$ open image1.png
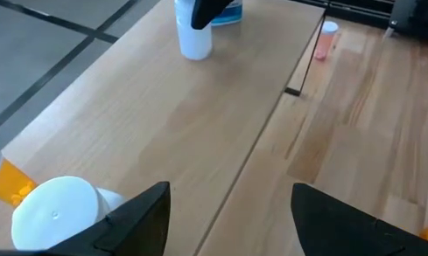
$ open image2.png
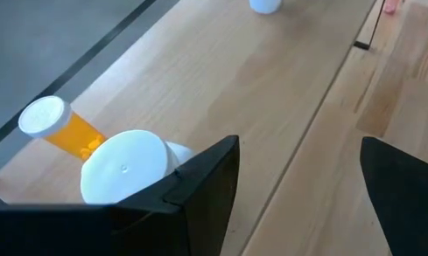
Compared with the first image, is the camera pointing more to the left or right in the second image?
Left
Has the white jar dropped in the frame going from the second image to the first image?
Yes
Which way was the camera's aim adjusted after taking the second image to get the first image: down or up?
Up
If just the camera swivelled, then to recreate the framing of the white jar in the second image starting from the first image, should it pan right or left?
Left
